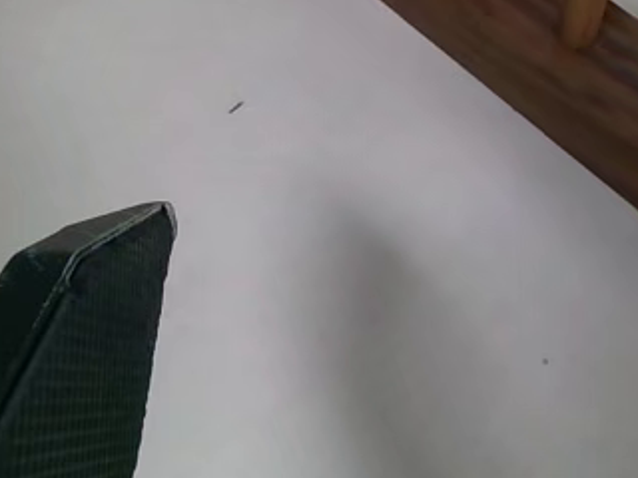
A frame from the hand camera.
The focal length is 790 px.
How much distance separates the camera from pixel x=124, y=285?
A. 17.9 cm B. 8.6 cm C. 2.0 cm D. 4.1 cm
B
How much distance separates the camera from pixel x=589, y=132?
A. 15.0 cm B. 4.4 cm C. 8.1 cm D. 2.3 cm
A
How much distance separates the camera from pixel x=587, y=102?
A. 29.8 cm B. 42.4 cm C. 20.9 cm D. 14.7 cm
D
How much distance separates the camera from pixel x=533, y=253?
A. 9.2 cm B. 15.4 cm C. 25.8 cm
B
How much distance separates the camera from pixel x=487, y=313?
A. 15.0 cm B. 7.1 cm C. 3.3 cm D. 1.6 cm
A
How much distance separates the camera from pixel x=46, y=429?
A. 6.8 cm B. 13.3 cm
A
